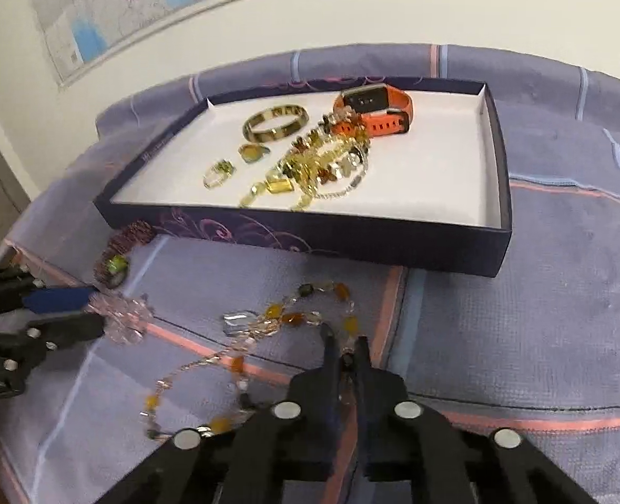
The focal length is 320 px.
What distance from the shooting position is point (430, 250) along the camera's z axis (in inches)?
5.37

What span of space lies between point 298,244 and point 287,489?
4.61 inches

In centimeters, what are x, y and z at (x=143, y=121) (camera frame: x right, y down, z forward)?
(-30.6, -23.5, 49.6)

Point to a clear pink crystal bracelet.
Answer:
(122, 319)

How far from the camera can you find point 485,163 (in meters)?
0.192

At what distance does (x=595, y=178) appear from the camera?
15.9cm

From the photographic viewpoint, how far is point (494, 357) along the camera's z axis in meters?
0.111

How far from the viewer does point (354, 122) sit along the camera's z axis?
226mm

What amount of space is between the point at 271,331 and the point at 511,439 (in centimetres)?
11.1

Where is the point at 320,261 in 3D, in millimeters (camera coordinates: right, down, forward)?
(5, 5, 168)

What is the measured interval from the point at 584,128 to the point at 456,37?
0.553ft

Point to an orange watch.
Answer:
(377, 111)

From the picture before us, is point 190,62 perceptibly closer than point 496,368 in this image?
No

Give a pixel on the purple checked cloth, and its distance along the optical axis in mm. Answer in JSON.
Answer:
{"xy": [603, 295], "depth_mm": 108}

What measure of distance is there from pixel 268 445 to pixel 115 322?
15.6cm

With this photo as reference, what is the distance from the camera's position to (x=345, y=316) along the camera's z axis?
0.469 ft

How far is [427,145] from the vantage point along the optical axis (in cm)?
21.7

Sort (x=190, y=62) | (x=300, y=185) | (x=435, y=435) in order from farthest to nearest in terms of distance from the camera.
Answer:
(x=190, y=62), (x=300, y=185), (x=435, y=435)

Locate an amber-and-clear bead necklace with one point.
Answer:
[246,348]

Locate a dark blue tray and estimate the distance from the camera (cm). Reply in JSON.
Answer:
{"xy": [493, 248], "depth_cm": 12.1}

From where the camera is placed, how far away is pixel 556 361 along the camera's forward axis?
0.326 feet

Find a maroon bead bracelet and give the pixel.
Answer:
(122, 248)

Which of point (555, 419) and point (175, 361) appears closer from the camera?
point (555, 419)
